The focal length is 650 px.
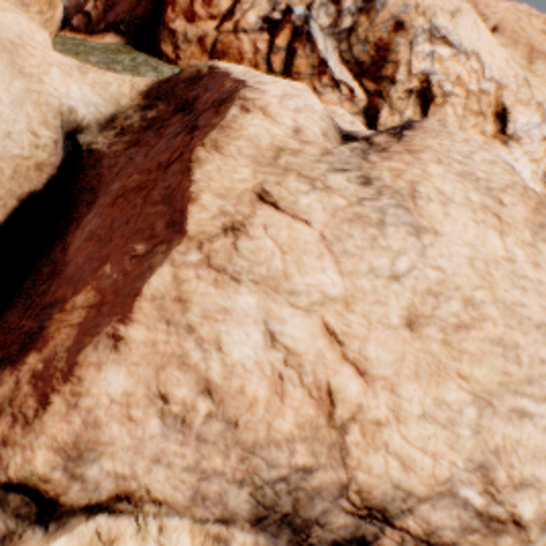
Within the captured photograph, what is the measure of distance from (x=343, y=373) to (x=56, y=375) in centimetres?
128

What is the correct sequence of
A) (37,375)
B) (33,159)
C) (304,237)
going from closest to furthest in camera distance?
(37,375)
(304,237)
(33,159)

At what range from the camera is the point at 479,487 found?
2.96 meters

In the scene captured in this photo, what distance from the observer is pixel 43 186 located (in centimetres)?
521

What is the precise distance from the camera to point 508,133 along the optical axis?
6366 cm

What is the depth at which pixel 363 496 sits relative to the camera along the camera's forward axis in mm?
2846

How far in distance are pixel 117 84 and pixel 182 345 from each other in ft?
11.8

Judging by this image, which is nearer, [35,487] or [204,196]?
[35,487]

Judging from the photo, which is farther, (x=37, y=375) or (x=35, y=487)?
(x=37, y=375)

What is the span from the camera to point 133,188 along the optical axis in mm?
3839

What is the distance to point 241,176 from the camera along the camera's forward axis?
340cm

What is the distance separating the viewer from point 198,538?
8.81ft

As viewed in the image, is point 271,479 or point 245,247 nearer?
point 271,479

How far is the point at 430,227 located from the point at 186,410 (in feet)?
5.11

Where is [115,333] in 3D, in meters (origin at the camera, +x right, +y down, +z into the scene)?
(-0.73, 0.26, 2.94)

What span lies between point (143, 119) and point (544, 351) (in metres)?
3.53

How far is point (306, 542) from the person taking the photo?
2.86 m

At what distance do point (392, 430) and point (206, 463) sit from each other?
0.79m

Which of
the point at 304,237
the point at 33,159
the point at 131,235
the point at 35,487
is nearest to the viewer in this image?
the point at 35,487

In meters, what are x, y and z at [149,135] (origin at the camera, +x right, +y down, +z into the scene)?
(-0.98, -1.10, 4.97)

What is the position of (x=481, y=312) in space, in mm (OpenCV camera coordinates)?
(948, 162, 3232)

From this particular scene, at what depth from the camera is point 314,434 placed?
9.33 ft

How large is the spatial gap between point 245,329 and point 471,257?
48.6 inches
